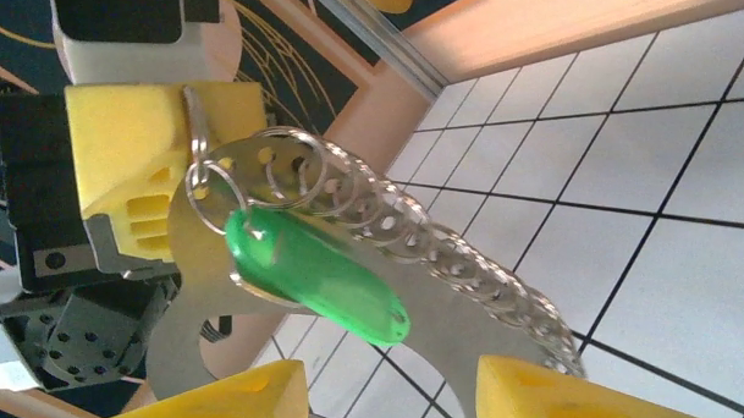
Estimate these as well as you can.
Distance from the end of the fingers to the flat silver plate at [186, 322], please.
5.6 cm in a straight line.
